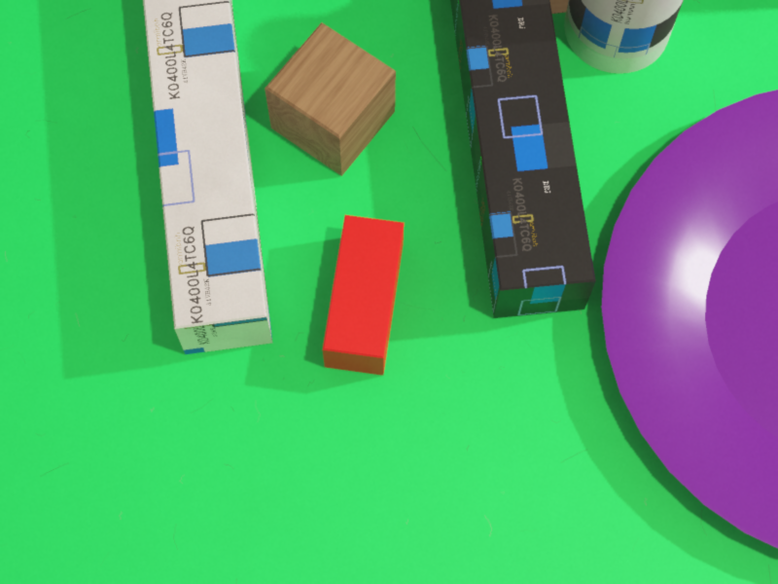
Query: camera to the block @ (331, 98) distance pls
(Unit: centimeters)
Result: approximately 66.8cm
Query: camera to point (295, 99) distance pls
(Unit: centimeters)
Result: approximately 66.8cm
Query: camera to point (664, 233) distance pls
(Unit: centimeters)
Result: approximately 67.9cm
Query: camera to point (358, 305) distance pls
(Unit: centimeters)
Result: approximately 65.0cm
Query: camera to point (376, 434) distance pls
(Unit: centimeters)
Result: approximately 65.9cm
